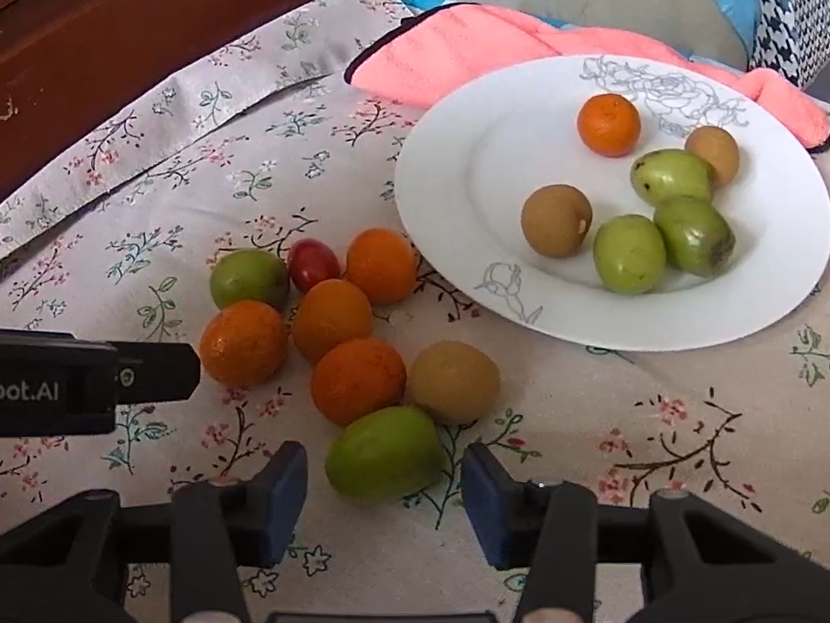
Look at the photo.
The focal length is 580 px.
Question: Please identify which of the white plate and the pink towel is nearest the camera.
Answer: Pretty sure it's the white plate.

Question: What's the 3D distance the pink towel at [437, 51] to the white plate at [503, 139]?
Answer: Around 97 mm, point to point.

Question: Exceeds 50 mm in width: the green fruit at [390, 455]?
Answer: no

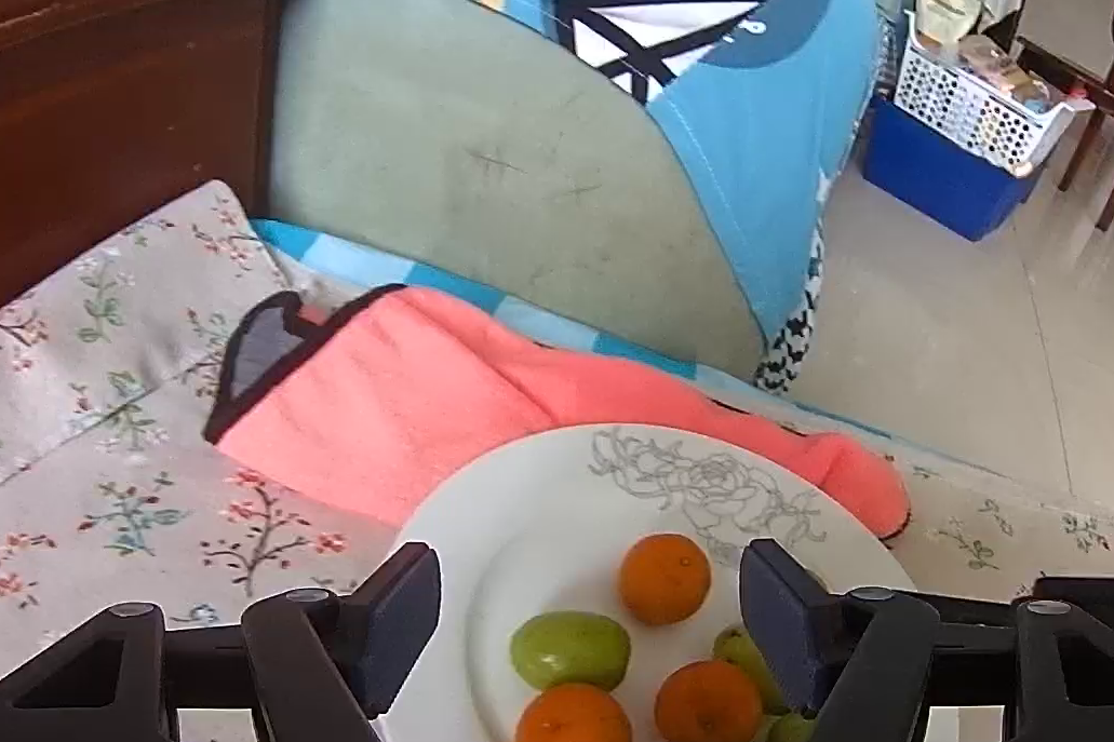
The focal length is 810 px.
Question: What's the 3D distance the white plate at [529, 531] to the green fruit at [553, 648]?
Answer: Around 62 mm, point to point.

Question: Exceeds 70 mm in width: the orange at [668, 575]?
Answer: no

